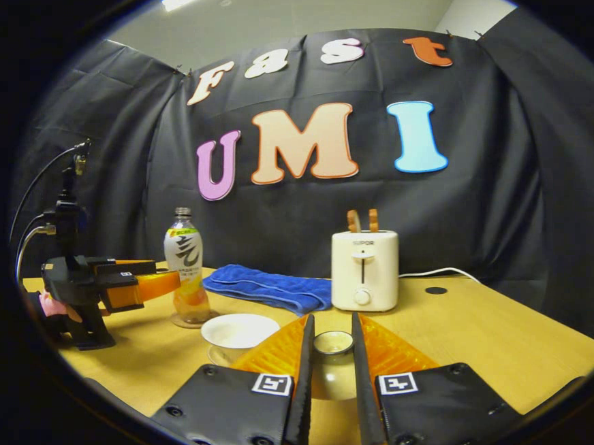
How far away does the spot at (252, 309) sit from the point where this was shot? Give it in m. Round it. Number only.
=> 0.43
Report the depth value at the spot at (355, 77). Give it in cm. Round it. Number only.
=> 75
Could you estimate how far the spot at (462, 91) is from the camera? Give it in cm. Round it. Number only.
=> 56
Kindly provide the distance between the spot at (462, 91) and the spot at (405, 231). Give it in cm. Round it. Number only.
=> 74
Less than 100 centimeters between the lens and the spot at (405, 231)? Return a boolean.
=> True
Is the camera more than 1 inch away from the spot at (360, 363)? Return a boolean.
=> True
